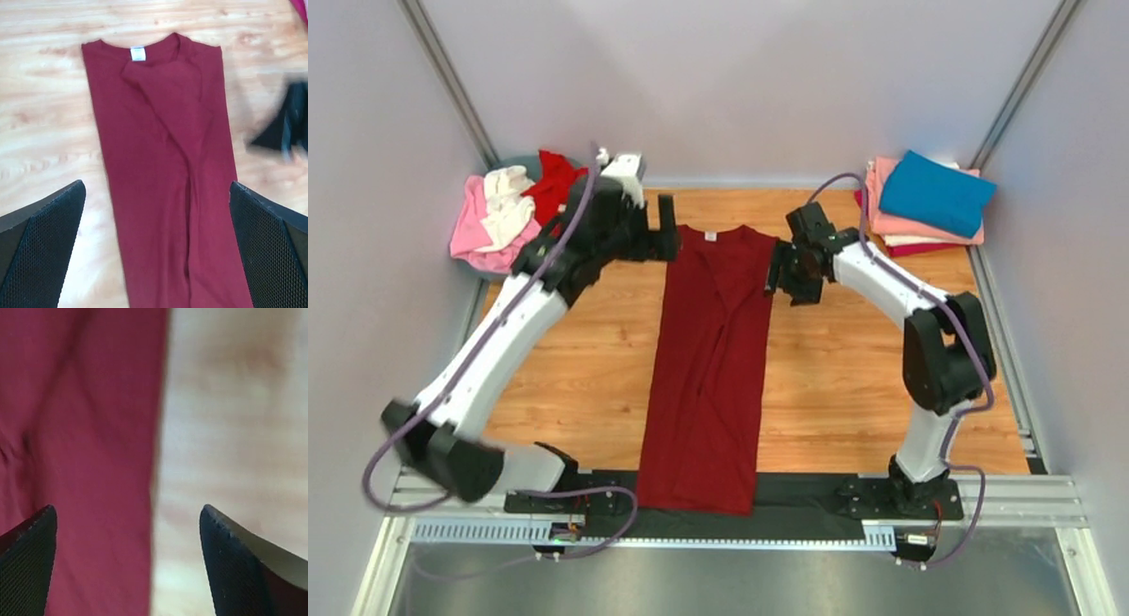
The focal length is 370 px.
Q: Should the jaws be shifted right to match up with the maroon t-shirt @ (x=24, y=380)?
a. No b. Yes
A: a
Q: Teleop check — nudging the hand 7cm forward, would it still be short of the maroon t-shirt @ (x=24, y=380)?
a. No b. Yes
A: b
